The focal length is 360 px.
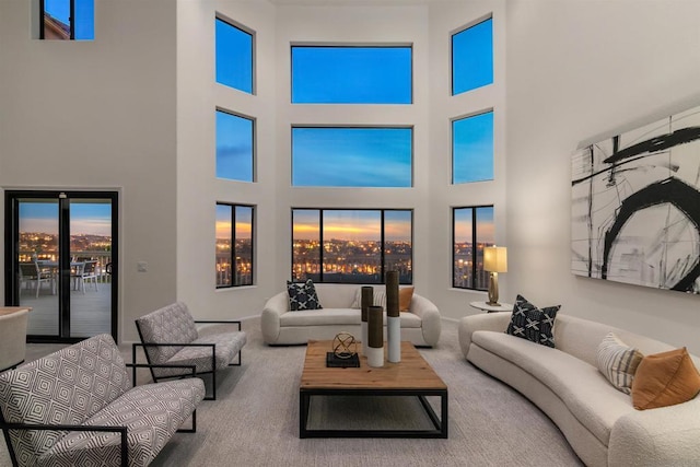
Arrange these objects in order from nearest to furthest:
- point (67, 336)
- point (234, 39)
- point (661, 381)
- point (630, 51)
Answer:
point (661, 381), point (630, 51), point (67, 336), point (234, 39)

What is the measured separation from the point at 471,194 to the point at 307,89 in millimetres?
3876

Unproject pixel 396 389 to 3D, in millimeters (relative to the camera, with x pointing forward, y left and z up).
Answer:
(2822, -364, -1226)

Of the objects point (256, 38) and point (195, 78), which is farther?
point (256, 38)

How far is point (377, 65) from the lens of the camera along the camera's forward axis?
24.0 ft

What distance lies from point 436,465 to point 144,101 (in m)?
5.81

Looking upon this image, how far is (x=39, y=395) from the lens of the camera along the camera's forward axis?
2061 mm

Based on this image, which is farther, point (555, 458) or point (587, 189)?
point (587, 189)

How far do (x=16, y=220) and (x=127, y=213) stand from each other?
1617 mm

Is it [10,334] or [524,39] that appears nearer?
[10,334]

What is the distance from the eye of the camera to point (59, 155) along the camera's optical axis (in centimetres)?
523

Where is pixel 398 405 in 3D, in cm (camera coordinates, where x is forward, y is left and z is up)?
(331, -45, -158)

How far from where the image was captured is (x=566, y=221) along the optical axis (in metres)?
4.54

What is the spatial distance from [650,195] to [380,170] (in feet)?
15.5

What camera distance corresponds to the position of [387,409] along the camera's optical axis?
3.22 meters

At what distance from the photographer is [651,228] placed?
3152 millimetres

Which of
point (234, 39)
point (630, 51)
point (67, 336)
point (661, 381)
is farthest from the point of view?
point (234, 39)

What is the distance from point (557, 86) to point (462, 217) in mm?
2647

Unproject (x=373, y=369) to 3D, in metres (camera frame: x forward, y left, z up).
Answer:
(3.26, -0.21, -1.23)

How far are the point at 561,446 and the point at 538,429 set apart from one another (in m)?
0.24

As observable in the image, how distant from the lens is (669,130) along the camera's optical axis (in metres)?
2.96

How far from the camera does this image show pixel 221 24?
6.54 meters

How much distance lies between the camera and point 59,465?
6.37ft
